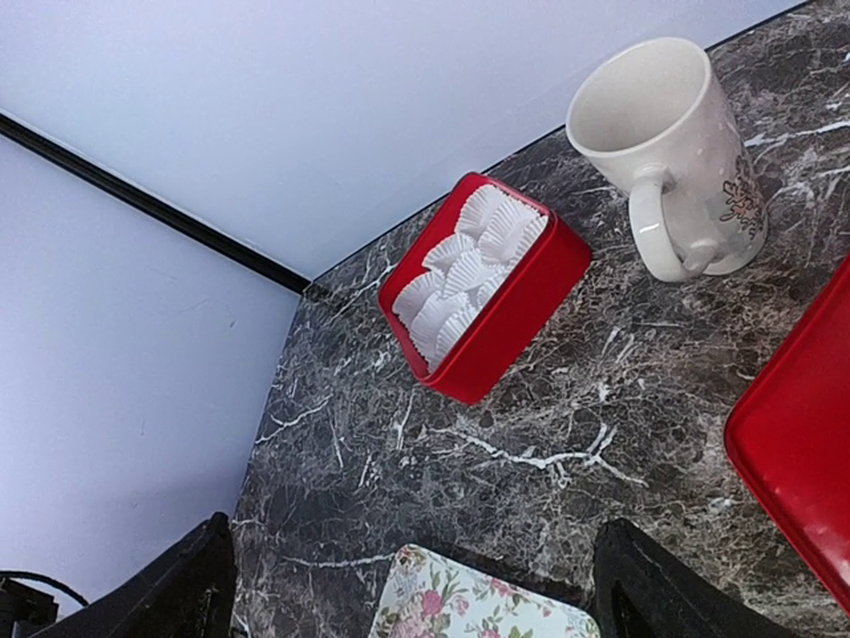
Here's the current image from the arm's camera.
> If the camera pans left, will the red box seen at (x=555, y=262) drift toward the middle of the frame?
no
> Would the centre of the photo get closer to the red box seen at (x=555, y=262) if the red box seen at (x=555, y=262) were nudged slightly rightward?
no
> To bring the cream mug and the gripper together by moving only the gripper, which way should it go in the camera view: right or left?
right
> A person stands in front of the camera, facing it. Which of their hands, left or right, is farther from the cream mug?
right
